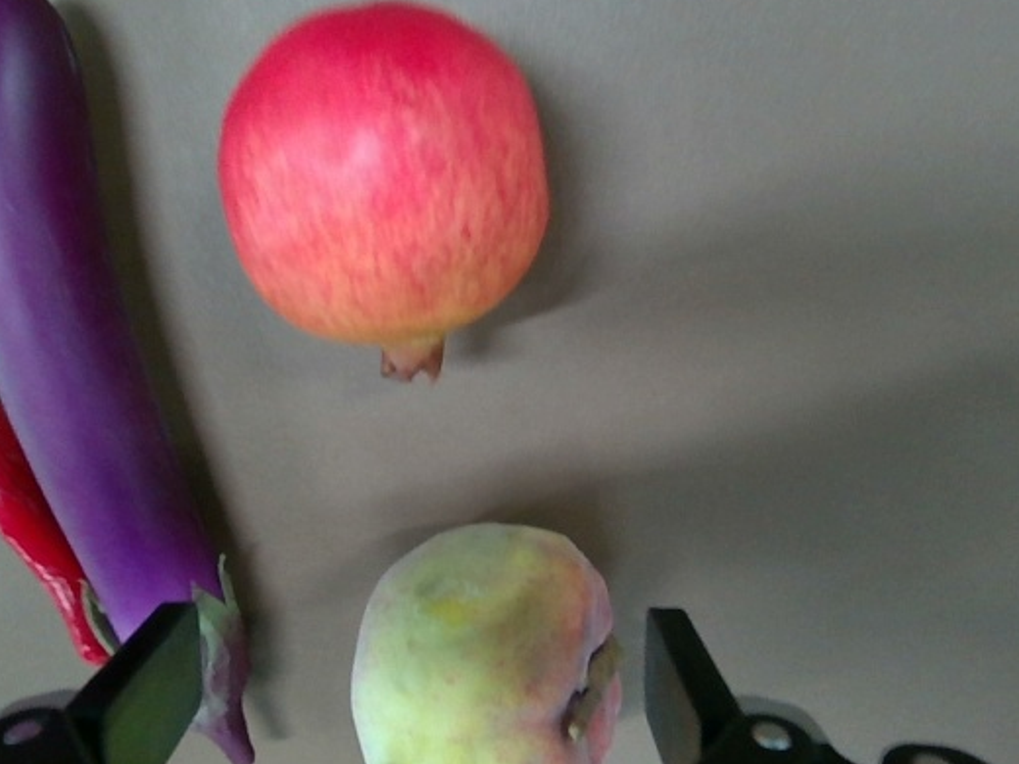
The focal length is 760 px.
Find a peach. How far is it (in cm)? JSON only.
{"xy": [485, 670], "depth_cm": 17.6}
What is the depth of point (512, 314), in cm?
22.4
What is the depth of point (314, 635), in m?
0.262
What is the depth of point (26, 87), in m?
0.201
